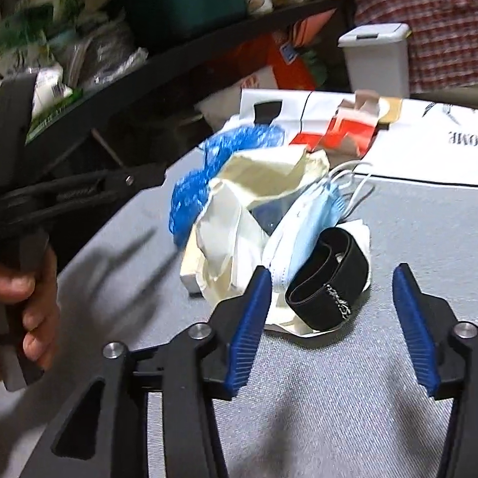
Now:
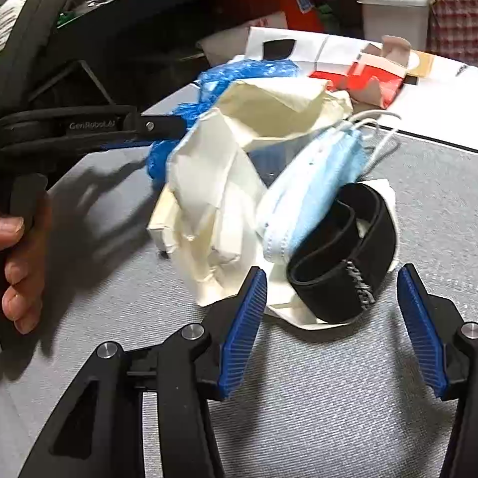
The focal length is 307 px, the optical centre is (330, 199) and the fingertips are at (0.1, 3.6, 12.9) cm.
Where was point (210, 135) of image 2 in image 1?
[220, 201]
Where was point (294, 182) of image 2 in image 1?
[287, 231]
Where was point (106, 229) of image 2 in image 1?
[132, 288]
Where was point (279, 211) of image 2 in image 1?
[278, 254]
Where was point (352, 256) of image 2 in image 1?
[331, 280]
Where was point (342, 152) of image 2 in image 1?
[321, 204]
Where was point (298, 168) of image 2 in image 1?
[290, 219]
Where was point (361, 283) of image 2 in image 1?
[339, 299]
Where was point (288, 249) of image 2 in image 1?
[286, 281]
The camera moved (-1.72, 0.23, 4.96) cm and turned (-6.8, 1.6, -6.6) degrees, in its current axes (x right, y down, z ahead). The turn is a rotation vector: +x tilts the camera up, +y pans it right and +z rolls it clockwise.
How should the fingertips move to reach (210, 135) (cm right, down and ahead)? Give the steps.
Same point in image 1: (220, 201)
Lens distortion: too large to triangulate
Depth by eye ≈ 13.1 cm
Right of the camera ≈ -5.5 cm
Down from the camera ≈ -2.9 cm
Offset = (right, down, depth) − fingertips = (-5.5, -2.9, 13.1) − (0.1, 3.6, 12.9) = (-5.6, -6.5, 0.2) cm
Between the fingers? no
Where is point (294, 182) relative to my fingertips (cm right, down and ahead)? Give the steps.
Same point in image 1: (287, 231)
Lens distortion: small
With the camera's turn undone = (287, 231) rotated by (6.8, -1.6, 6.6) degrees = (277, 189)
Disparity in x = 277 − 294 = -17 px
Pixels from centre = 277 − 330 = -53 px
Depth = (focal length × move right − pixels from centre × move ahead) / disparity = (307 × (-1.72) − (-53) × 4.96) / (-17) = (-528.04 − (-262.88)) / (-17) = -265.16 / (-17) = 15.6 cm
Right of the camera = (x − centre x) × depth / focal length = (294 − 330) × 15.6 / 307 = -1.8 cm
Down from the camera = (y − centre y) × depth / focal length = (182 − 199) × 15.6 / 307 = -0.9 cm
Offset = (right, down, depth) − fingertips = (-1.8, -0.9, 15.6) − (0.1, 3.6, 12.9) = (-1.9, -4.5, 2.7) cm
Between the fingers? no
